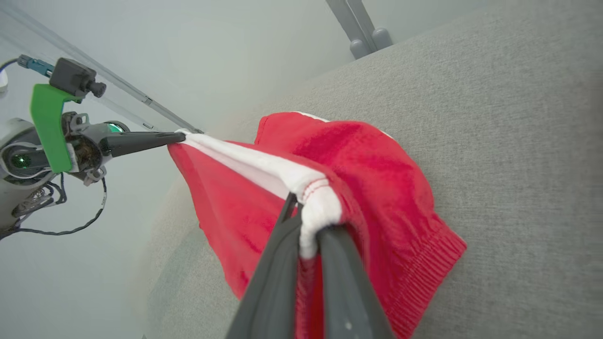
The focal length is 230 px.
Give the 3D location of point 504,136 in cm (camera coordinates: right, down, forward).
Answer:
(14.4, -2.3, 16.0)

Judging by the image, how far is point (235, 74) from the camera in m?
0.871

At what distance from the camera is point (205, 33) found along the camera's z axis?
746 millimetres

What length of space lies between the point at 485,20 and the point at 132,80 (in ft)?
4.303

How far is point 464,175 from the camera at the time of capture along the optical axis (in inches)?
6.49

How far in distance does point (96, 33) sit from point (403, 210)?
124.0 cm

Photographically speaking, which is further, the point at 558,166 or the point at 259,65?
the point at 259,65

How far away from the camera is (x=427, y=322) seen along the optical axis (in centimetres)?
14.0

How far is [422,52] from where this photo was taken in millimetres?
265

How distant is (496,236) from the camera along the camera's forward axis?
0.137 metres

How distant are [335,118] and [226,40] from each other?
647 mm

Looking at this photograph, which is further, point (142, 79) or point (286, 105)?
point (142, 79)

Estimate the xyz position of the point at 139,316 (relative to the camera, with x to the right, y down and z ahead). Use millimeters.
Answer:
(-288, 263, 402)

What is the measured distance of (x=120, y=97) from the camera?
1.067 meters

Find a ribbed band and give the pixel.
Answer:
(423, 268)

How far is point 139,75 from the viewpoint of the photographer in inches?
40.14

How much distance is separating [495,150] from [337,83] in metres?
0.229

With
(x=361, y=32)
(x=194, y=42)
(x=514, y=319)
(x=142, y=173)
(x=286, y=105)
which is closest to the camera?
(x=514, y=319)
